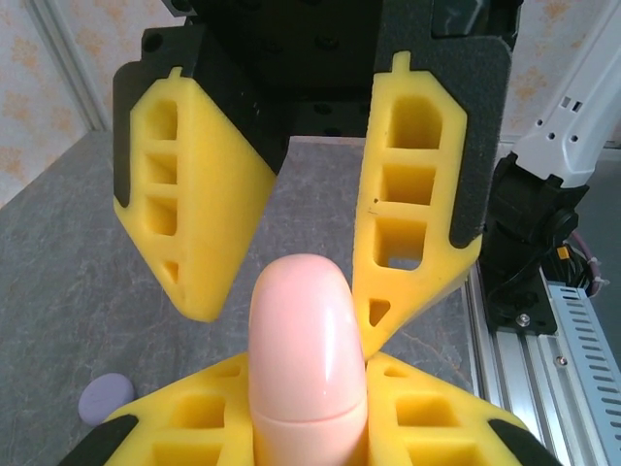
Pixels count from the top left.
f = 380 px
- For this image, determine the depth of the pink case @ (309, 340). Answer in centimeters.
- approx. 6.1 cm
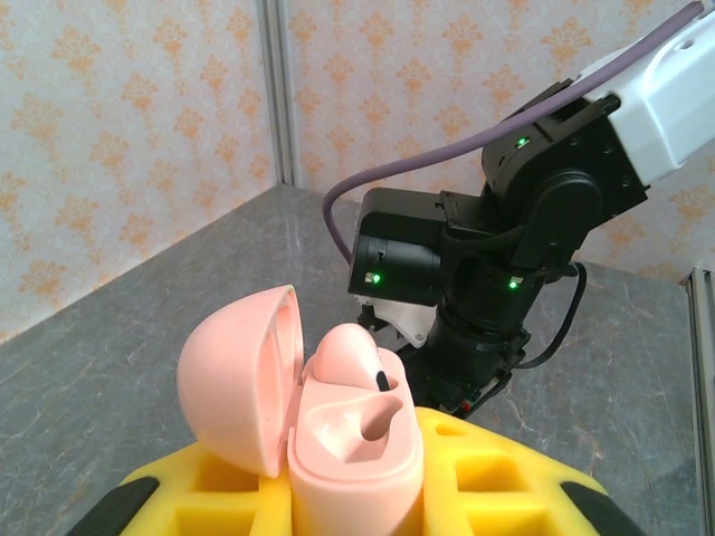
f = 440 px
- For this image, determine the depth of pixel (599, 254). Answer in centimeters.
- approx. 68.8 cm
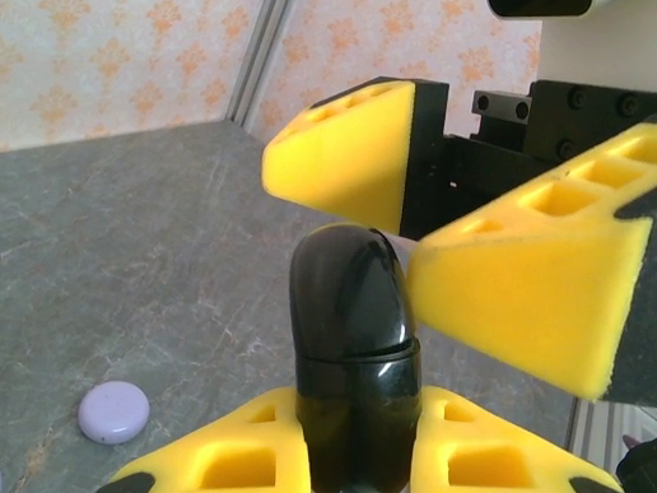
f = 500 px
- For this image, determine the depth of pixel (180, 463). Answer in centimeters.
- approx. 6.7 cm
